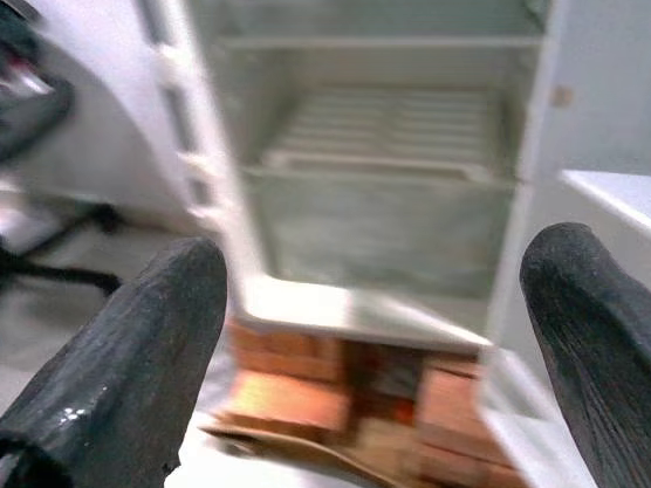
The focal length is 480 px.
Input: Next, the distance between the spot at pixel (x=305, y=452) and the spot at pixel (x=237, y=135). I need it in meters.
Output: 0.534 m or so.
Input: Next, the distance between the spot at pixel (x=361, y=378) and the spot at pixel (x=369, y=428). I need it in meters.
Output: 0.094 m or so.
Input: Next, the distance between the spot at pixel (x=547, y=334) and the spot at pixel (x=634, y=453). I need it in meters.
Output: 0.027 m or so.
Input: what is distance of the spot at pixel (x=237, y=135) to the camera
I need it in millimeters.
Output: The camera is 638 mm from the spot at pixel (x=237, y=135).
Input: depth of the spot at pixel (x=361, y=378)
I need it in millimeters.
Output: Approximately 903 mm.
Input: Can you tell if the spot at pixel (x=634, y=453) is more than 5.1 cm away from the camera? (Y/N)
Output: Y.
